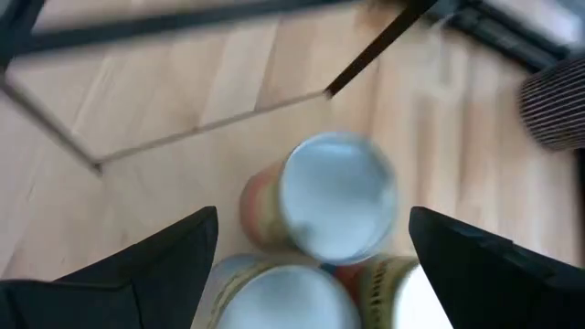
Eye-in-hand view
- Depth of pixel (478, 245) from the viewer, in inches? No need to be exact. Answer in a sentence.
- Pixel (478, 245) appears at a camera distance of 3 inches.
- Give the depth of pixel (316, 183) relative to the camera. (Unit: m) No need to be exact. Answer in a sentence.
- Pixel (316, 183) sits 0.15 meters from the camera.
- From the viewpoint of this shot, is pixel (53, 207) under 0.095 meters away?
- nope
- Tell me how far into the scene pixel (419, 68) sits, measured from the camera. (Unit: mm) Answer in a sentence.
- The estimated depth of pixel (419, 68) from the camera is 399 millimeters.
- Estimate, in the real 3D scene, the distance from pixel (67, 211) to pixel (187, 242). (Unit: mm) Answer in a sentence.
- distance from pixel (67, 211) to pixel (187, 242) is roughly 201 millimeters
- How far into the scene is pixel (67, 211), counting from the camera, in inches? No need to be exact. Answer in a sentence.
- The range from the camera to pixel (67, 211) is 9 inches.
